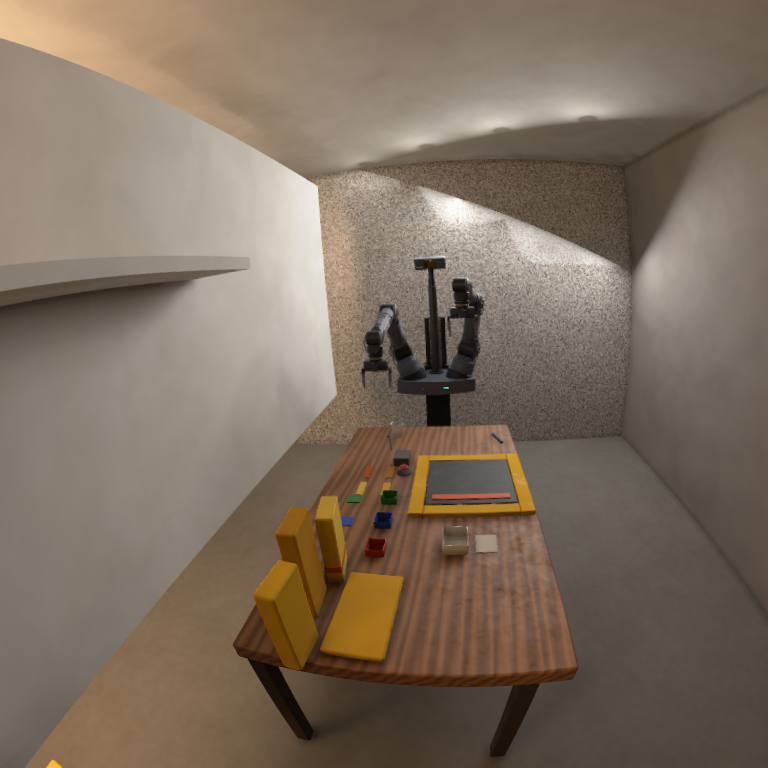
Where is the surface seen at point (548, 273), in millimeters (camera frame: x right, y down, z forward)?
(1400, -941, 2938)

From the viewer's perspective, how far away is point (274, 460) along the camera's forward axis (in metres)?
1.820

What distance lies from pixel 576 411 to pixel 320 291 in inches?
98.27

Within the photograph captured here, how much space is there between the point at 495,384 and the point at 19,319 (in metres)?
3.273

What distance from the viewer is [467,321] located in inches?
79.14

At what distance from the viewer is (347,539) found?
1.201m

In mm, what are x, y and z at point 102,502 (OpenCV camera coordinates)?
(-736, 310, 771)

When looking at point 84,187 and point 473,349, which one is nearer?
point 84,187

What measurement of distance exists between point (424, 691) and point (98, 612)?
1238 mm

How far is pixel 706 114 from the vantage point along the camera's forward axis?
1.208 meters

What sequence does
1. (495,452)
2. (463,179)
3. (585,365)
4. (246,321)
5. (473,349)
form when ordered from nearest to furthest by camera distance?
(246,321) < (495,452) < (473,349) < (463,179) < (585,365)

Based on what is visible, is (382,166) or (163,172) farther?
(382,166)

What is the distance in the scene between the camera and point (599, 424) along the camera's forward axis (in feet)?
10.559

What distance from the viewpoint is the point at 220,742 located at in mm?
908

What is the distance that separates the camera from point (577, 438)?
329.3 centimetres

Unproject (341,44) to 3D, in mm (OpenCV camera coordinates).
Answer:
(-169, -1346, 1077)

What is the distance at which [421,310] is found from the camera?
3213 mm

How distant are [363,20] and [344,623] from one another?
1.920 m

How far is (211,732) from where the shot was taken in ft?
3.104

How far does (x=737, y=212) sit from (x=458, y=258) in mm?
2192

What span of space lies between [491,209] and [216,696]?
12.055 feet

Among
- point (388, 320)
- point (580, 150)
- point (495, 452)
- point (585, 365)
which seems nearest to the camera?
point (495, 452)

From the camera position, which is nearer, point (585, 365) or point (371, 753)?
point (371, 753)
